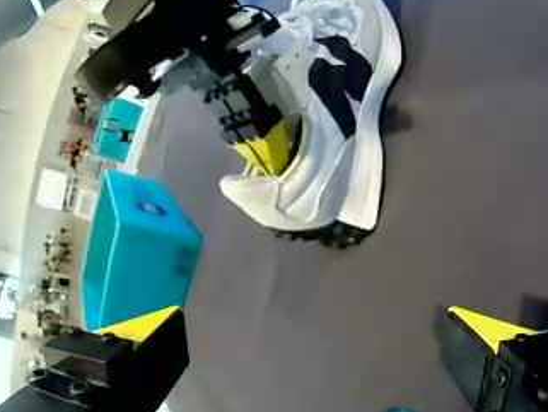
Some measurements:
Estimate depth: the point at (x=123, y=163).
158.6 centimetres
Tell me how far into the scene the point at (x=173, y=407) sits, measured from the camera.
55.7 centimetres
The point at (x=193, y=64) and the point at (x=325, y=52): which of them is farther from the lens?
The point at (x=325, y=52)
The point at (x=518, y=296) — depth?
18.5 centimetres
what is distance of the point at (x=238, y=284) to the camera
45.3 centimetres
How far is the point at (x=123, y=163) from the point at (x=325, y=52)?
151.3 centimetres
